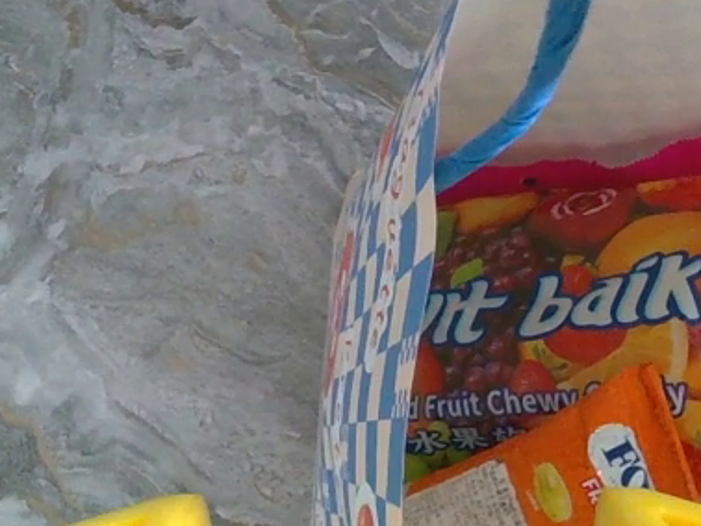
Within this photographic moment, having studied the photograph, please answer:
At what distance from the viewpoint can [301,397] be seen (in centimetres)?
36.6

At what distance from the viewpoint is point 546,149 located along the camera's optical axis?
30.5cm

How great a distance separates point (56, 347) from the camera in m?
0.346

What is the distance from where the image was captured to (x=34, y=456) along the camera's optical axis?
1.094 ft

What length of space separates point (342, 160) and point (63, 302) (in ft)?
0.519

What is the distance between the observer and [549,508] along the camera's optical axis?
0.225 metres

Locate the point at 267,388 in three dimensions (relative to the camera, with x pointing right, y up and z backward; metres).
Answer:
(-0.040, -0.062, -0.364)

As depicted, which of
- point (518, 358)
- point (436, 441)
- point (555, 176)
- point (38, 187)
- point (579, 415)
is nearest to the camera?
point (579, 415)

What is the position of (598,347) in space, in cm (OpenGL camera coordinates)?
(8.2, -2.8, -23.6)

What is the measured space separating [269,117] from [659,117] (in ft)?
0.673

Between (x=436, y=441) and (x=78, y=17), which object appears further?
(x=78, y=17)

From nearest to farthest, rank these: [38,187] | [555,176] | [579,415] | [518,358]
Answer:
[579,415], [518,358], [555,176], [38,187]

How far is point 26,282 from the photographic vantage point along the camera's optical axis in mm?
349

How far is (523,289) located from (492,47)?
0.090 metres

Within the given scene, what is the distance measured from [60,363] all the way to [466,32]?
0.239 meters

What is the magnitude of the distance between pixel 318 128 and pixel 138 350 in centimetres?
15.0

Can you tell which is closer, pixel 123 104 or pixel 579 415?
pixel 579 415

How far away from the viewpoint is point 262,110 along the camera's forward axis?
0.394 m

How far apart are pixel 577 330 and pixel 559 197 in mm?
73

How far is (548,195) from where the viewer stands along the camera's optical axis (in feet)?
0.988

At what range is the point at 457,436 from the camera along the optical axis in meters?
0.271

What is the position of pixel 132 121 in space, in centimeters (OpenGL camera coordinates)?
(-11.1, 7.2, -37.6)

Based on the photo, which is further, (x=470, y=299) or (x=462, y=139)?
(x=462, y=139)
